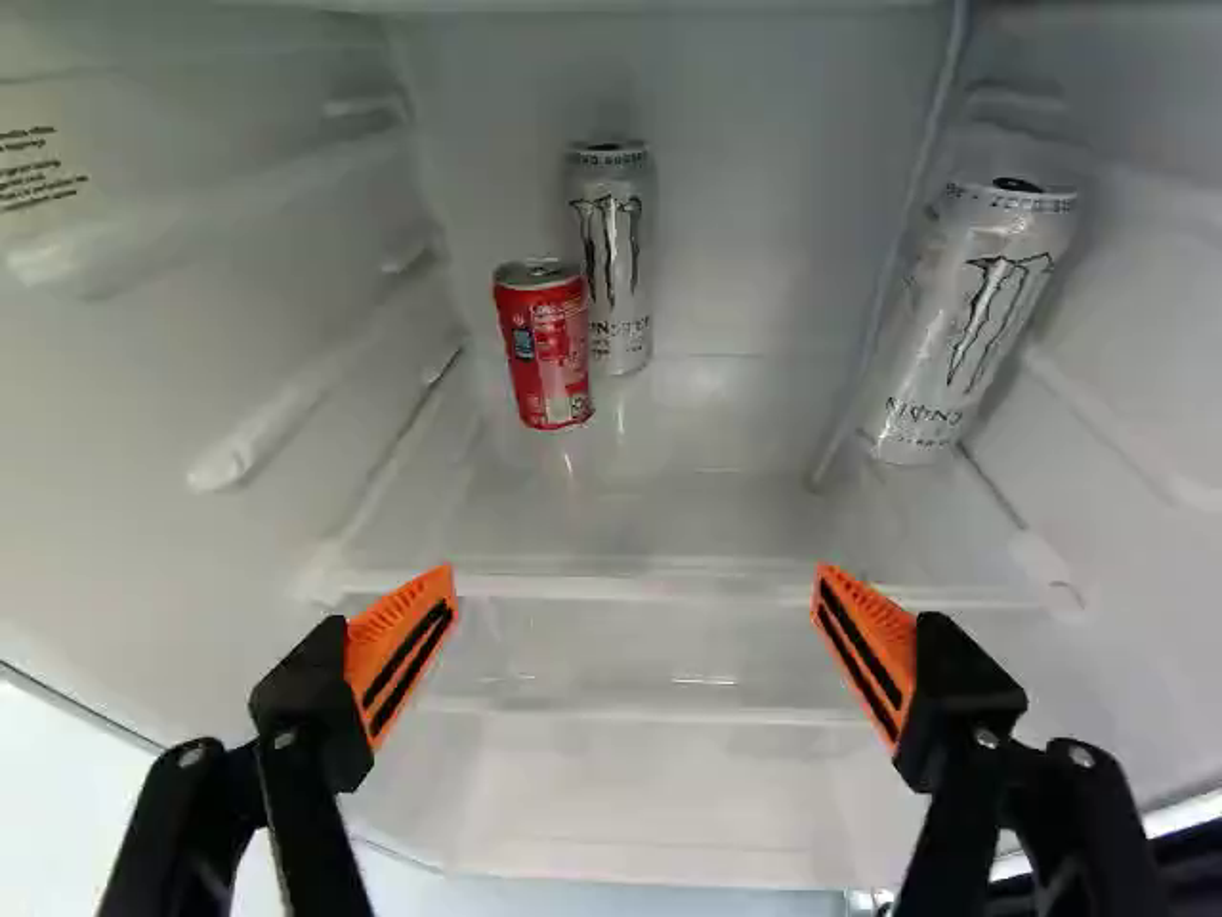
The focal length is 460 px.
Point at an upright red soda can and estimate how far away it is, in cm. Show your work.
Position in the image: (545, 344)
Edge pixels: (537, 261), (551, 430)
Apparent size = √((551 − 537)² + (430 − 261)²) = 170 px
Actual size ≈ 10.7 cm
Depth = focal length × actual size / apparent size = 460 × 10.7 / 170 = 29.0 cm
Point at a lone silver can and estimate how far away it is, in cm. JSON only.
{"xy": [969, 316], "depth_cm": 22.1}
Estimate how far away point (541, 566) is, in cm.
44.2
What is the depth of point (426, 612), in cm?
15.8
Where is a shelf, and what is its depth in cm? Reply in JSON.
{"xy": [669, 446], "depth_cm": 49.7}
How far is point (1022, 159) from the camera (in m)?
0.246
